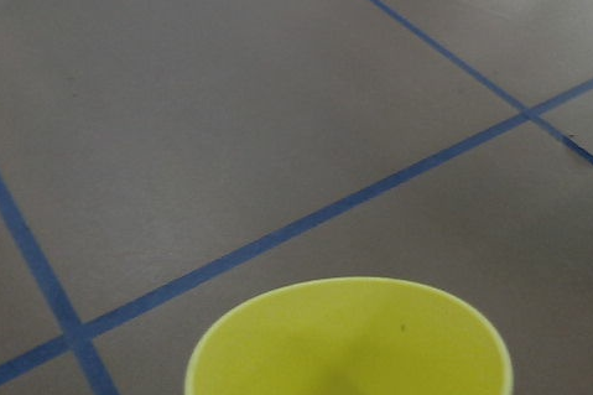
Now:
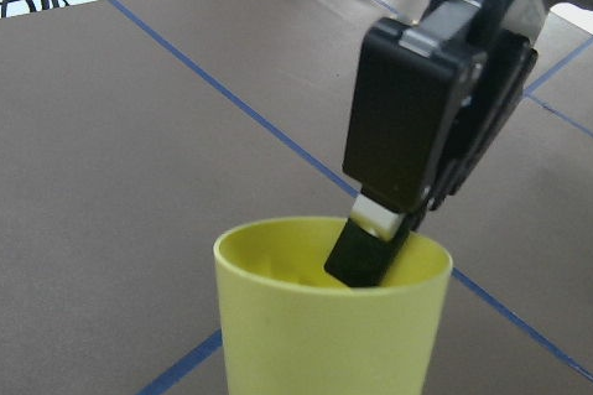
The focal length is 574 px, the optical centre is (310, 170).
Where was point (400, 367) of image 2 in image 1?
moved
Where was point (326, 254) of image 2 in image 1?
moved
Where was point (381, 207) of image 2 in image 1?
moved
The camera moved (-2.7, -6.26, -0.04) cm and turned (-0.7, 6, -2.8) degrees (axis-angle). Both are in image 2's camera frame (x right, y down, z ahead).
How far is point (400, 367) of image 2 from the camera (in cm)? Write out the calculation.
In image 1: it moved, so can't triangulate
Depth by eye ≈ 17.4 cm
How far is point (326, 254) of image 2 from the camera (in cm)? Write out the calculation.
In image 1: it moved, so can't triangulate
Depth by eye ≈ 21.3 cm
